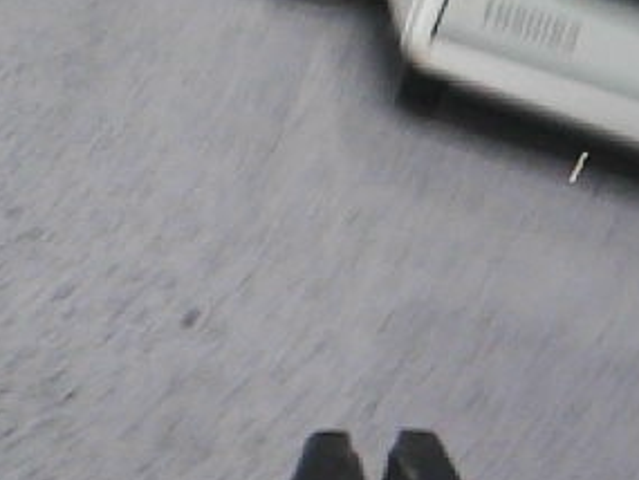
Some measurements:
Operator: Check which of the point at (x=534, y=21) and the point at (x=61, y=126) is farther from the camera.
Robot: The point at (x=534, y=21).
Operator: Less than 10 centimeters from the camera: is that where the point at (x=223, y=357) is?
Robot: Nope.
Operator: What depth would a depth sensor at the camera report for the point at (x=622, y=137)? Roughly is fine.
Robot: 43 centimeters.
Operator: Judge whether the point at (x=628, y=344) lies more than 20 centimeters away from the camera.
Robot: Yep.
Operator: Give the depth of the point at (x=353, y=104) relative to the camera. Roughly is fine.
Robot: 43 centimeters.
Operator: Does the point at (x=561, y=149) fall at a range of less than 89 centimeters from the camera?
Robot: Yep.
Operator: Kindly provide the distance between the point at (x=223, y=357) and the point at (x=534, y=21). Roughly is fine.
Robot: 21 centimeters.
